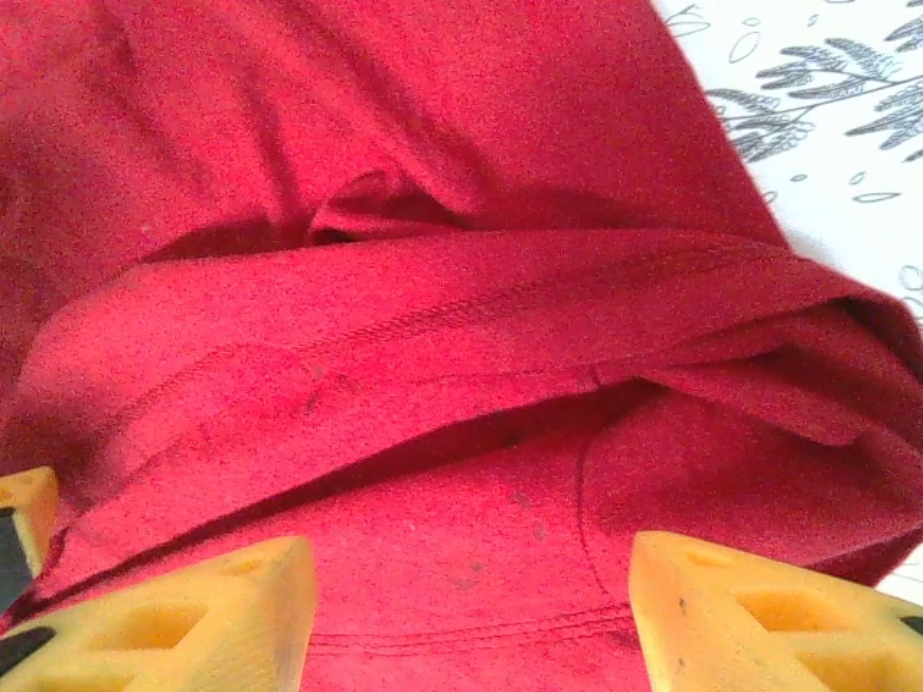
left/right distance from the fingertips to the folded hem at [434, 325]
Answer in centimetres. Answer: left 0.9 cm
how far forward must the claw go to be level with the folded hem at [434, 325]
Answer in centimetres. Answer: 7.5 cm
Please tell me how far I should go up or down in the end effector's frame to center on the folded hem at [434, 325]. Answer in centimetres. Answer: up 1.1 cm
